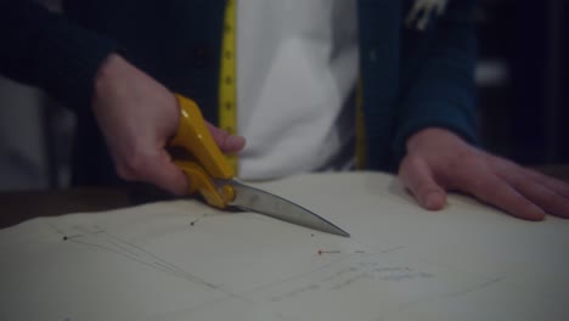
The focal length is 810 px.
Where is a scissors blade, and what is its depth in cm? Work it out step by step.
Position in the image: (280, 208)
Endpoints: (230, 184), (349, 235)
Size in pixels = sqrt((349 - 230)^2 + (235 - 184)^2) = 129 px
Real size ≈ 12.9 cm
Depth = focal length * real size / size in pixels = 810 * 12.9 / 129 = 81.0 cm
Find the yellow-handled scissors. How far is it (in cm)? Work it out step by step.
Position in the image: (224, 179)
Endpoints: (175, 135), (348, 236)
Size in pixels = sqrt((348 - 175)^2 + (236 - 135)^2) = 200 px
Real size ≈ 20.7 cm
Depth = focal length * real size / size in pixels = 810 * 20.7 / 200 = 83.8 cm
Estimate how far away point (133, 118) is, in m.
0.83
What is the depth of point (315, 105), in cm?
108.0
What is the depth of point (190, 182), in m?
0.85
